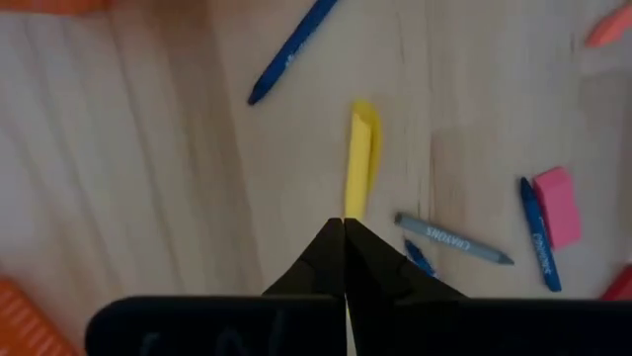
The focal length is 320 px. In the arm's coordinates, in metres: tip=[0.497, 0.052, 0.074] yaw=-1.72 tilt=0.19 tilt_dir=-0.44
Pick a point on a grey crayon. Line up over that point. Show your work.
Grey crayon: at (454, 238)
Where the gripper would land: (328, 191)
Error right in the picture ≈ 0.079 m
Error up in the picture ≈ -0.032 m
Picture right, in the arm's axes = (cos(yaw), sin(yaw)) = (cos(-1.72), sin(-1.72)) = (-0.149, -0.989)
Picture up, in the arm's axes = (-sin(yaw), cos(yaw)) = (0.989, -0.149)
Move = error right × picture right + error up × picture up = 0.079 × (-0.149, -0.989) + (-0.032) × (0.989, -0.149) = (-0.043, -0.073) m
Target = tip + move = (0.497, 0.052) + (-0.043, -0.073) = (0.454, -0.021) m
Length of the move = √((-0.043)² + (-0.073)²) = 0.085 m
Lined up before the move (within 0.02 m)? 0.085 ≥ 0.02, so no
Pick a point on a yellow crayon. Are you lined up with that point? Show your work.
Yellow crayon: at (360, 157)
Where the gripper would land: (328, 191)
Error right in the picture ≈ 0.017 m
Error up in the picture ≈ 0.020 m
Picture right, in the arm's axes = (cos(yaw), sin(yaw)) = (cos(-1.72), sin(-1.72)) = (-0.149, -0.989)
Picture up, in the arm's axes = (-sin(yaw), cos(yaw)) = (0.989, -0.149)
Move = error right × picture right + error up × picture up = 0.017 × (-0.149, -0.989) + 0.020 × (0.989, -0.149) = (0.017, -0.020) m
Target = tip + move = (0.497, 0.052) + (0.017, -0.020) = (0.514, 0.032) m
Length of the move = √(0.017² + (-0.020)²) = 0.026 m
Lined up (within 0.02 m)? 0.026 ≥ 0.02, so no
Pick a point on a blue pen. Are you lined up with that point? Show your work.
Blue pen: at (291, 54)
Where the gripper would land: (328, 191)
Error right in the picture ≈ -0.020 m
Error up in the picture ≈ 0.073 m
Picture right, in the arm's axes = (cos(yaw), sin(yaw)) = (cos(-1.72), sin(-1.72)) = (-0.149, -0.989)
Picture up, in the arm's axes = (-sin(yaw), cos(yaw)) = (0.989, -0.149)
Move = error right × picture right + error up × picture up = -0.020 × (-0.149, -0.989) + 0.073 × (0.989, -0.149) = (0.075, 0.009) m
Target = tip + move = (0.497, 0.052) + (0.075, 0.009) = (0.572, 0.061) m
Length of the move = √(0.075² + 0.009²) = 0.076 m
Lined up (within 0.02 m)? 0.076 ≥ 0.02, so no
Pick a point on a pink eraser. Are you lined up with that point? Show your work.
Pink eraser: at (558, 206)
Where the gripper would land: (328, 191)
Error right in the picture ≈ 0.146 m
Error up in the picture ≈ -0.012 m
Picture right, in the arm's axes = (cos(yaw), sin(yaw)) = (cos(-1.72), sin(-1.72)) = (-0.149, -0.989)
Picture up, in the arm's axes = (-sin(yaw), cos(yaw)) = (0.989, -0.149)
Move = error right × picture right + error up × picture up = 0.146 × (-0.149, -0.989) + (-0.012) × (0.989, -0.149) = (-0.034, -0.143) m
Target = tip + move = (0.497, 0.052) + (-0.034, -0.143) = (0.463, -0.091) m
Length of the move = √((-0.034)² + (-0.143)²) = 0.147 m
Lined up (within 0.02 m)? 0.147 ≥ 0.02, so no
